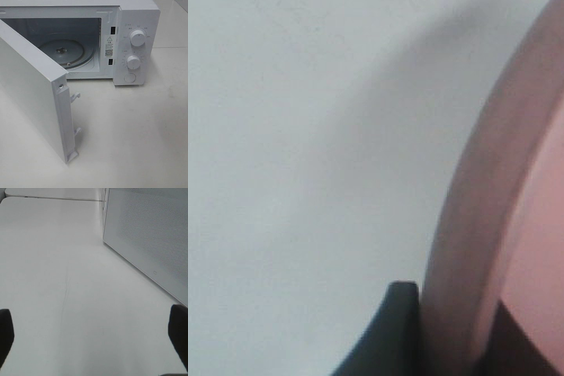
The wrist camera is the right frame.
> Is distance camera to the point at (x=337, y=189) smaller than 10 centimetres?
No.
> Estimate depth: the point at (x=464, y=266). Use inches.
About 3.4 inches from the camera.
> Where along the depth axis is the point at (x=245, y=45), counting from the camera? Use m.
Close to 0.214 metres.
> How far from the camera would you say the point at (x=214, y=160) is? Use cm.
That's 21.8 centimetres.
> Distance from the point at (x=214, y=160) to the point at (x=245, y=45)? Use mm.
Estimated: 44 millimetres.
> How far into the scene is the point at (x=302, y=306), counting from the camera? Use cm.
I'd say 25.3 centimetres.
